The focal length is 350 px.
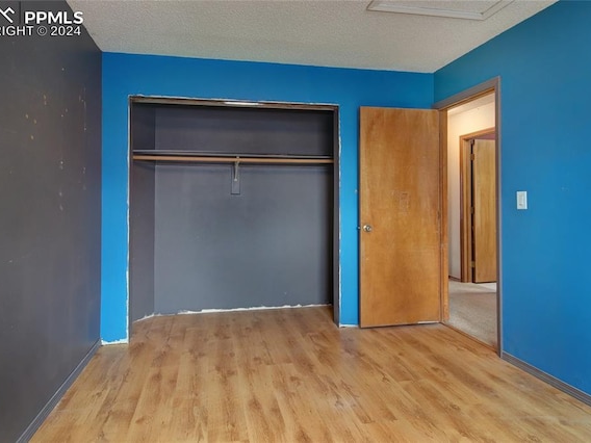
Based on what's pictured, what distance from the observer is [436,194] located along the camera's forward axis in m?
3.37

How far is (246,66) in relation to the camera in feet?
10.2

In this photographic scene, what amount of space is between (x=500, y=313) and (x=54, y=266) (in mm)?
3026

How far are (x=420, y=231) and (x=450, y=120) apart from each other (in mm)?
2978

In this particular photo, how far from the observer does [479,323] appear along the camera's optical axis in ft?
11.2

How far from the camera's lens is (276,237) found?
392cm

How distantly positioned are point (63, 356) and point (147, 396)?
1.87 ft

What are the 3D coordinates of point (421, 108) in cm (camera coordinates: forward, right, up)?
(345, 122, 109)

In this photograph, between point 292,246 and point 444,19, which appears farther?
point 292,246

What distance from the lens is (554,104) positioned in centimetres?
228

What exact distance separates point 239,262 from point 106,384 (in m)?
1.81

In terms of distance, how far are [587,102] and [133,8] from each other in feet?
9.21

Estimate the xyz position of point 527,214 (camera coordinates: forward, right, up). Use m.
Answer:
(2.47, 1.59, 0.05)

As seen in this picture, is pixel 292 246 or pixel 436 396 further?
pixel 292 246

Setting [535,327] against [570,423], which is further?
[535,327]

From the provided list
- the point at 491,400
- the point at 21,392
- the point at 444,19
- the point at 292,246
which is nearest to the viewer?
the point at 21,392

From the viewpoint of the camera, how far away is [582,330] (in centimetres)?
211

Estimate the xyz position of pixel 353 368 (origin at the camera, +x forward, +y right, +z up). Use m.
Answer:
(2.45, 0.40, -1.02)

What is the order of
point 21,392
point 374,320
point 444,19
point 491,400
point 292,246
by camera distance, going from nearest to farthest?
point 21,392 < point 491,400 < point 444,19 < point 374,320 < point 292,246

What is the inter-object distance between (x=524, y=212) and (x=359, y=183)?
130 centimetres

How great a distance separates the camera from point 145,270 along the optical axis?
11.2 ft

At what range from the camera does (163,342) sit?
2.90 m

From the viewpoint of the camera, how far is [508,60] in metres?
2.62
